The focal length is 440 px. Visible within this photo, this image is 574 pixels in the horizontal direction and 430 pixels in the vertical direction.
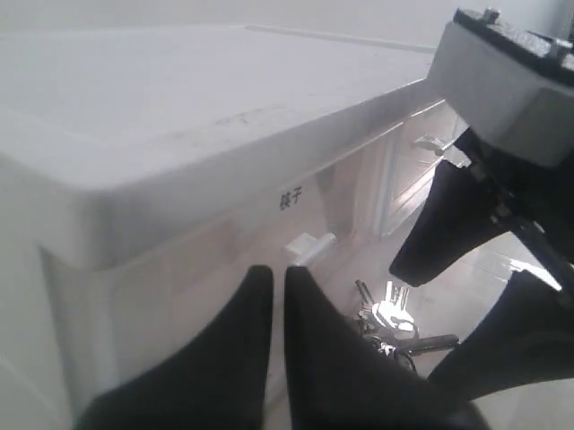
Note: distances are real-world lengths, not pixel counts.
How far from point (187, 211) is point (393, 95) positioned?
0.092m

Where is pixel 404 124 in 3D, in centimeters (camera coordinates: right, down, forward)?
(4.7, -2.8, 17.5)

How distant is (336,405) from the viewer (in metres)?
0.055

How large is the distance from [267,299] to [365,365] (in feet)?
0.103

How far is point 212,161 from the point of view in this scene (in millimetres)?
85

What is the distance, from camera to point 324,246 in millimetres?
128

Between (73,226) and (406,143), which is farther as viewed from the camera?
(406,143)

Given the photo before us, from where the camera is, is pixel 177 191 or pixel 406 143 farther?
pixel 406 143

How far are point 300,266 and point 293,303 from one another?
22 millimetres

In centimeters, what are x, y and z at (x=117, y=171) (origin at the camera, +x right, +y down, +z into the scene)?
(-2.8, -0.4, 7.3)

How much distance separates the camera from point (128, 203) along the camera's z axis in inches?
2.80

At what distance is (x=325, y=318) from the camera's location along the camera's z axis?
0.287ft

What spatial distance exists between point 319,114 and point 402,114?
2.16 inches

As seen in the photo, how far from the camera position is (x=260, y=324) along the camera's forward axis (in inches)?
3.34

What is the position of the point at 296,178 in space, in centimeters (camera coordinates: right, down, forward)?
(0.3, -0.4, 11.2)

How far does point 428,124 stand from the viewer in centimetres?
20.5

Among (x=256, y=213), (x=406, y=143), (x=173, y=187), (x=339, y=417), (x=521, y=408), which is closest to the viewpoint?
(x=339, y=417)

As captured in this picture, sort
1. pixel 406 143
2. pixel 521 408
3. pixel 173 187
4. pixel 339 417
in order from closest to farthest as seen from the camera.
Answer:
pixel 339 417, pixel 173 187, pixel 406 143, pixel 521 408

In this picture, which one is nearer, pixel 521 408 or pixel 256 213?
pixel 256 213

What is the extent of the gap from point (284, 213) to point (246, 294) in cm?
3.0

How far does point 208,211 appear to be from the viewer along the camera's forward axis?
88 millimetres

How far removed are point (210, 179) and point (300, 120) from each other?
3.4cm

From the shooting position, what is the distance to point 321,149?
0.388 ft
